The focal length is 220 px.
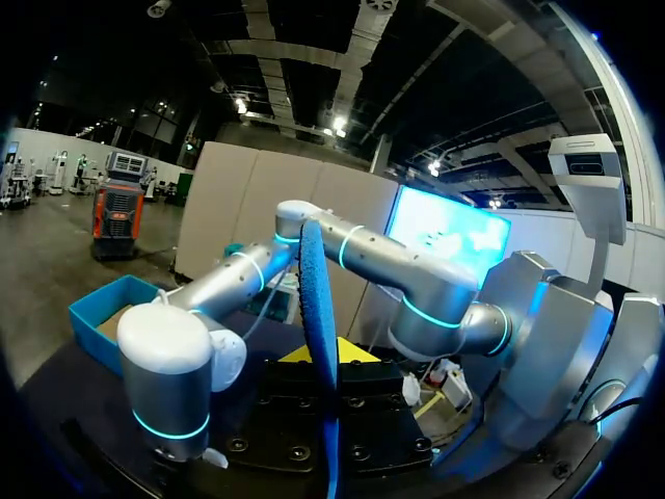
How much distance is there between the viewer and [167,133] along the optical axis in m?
4.99

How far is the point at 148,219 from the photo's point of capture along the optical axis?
4.33 metres

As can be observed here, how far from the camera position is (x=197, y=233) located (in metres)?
2.35

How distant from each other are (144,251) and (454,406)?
194.70 inches

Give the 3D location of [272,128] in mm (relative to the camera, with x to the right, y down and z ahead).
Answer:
(-2119, -4604, 6865)

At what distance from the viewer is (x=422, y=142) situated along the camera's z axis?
570.9 centimetres

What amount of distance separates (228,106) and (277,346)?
28.124 feet

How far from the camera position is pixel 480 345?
0.36 meters

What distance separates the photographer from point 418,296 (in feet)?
1.13

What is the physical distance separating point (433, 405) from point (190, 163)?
905.6cm

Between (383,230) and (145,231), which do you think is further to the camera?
(145,231)

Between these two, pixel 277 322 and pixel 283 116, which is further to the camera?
pixel 283 116

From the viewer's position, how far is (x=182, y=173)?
19.464 ft

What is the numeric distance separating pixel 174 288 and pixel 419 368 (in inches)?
126.20

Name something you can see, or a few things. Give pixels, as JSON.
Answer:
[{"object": "insole", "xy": [317, 303]}]

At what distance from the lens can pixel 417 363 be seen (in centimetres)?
234.7

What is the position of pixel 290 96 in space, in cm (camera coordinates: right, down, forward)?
(-116.2, -454.7, 503.2)

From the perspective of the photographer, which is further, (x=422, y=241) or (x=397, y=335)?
(x=422, y=241)
